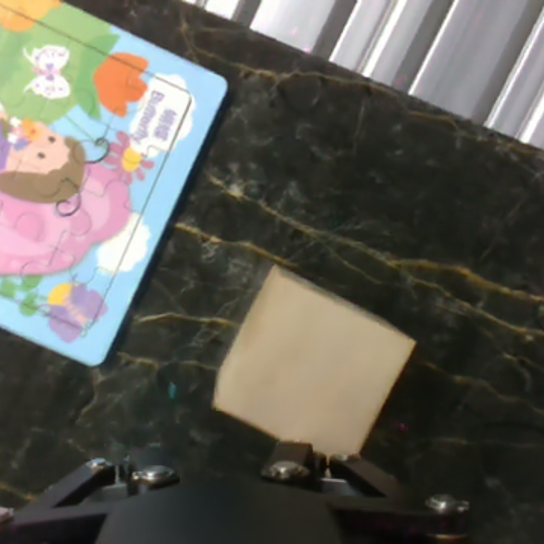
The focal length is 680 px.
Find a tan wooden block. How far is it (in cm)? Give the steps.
Position in the image: (316, 357)
Opposite edges: (277, 437), (345, 300)
Apparent span = sqrt((345 - 277)^2 + (437 - 300)^2) = 153 px
Actual span: about 6.0 cm
Depth = focal length * actual span / apparent span = 680 * 6.0 / 153 = 26.7 cm
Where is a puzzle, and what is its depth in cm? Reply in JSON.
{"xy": [35, 127], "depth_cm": 31.9}
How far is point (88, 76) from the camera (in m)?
0.317
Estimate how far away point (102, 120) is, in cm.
31.9
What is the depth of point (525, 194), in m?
0.323
